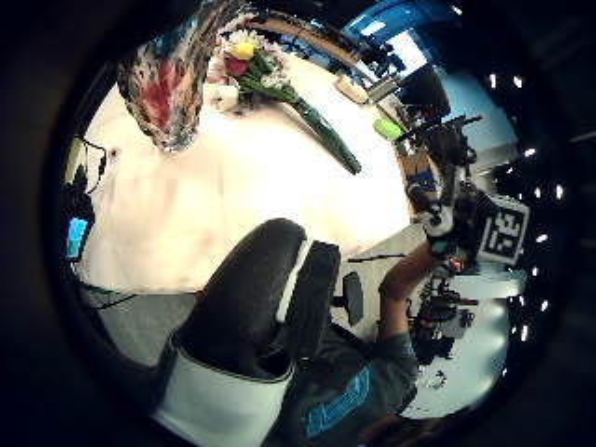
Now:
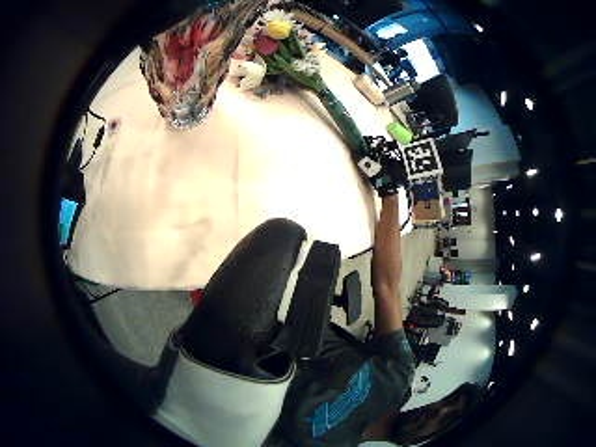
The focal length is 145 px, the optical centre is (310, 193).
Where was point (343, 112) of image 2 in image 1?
[319, 118]
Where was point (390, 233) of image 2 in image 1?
moved
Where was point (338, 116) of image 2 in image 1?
[313, 123]
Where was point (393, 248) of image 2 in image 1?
moved
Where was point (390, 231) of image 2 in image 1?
moved
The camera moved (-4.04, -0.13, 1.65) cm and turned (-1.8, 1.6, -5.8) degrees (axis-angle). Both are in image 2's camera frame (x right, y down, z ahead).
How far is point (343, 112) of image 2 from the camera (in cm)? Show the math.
In image 1: (319, 118)
Lens distortion: too large to triangulate
Depth ≈ 27.3 cm
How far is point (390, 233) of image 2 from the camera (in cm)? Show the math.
In image 1: it moved, so can't triangulate
Depth ≈ 30.8 cm
